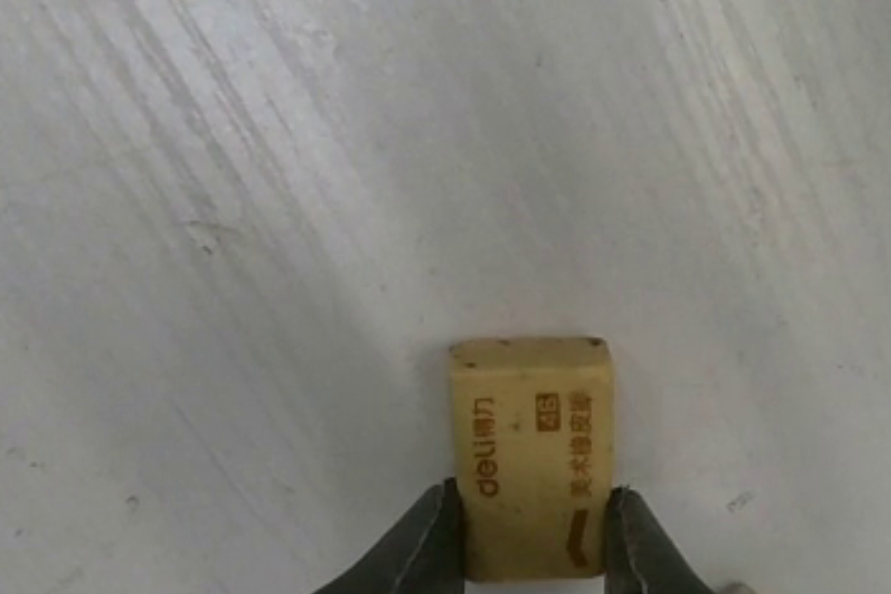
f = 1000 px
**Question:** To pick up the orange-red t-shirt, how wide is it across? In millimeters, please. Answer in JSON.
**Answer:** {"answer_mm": null}

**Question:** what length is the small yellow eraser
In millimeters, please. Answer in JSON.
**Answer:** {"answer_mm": 36}

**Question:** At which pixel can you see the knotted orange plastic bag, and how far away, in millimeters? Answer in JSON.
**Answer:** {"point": null, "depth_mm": null}

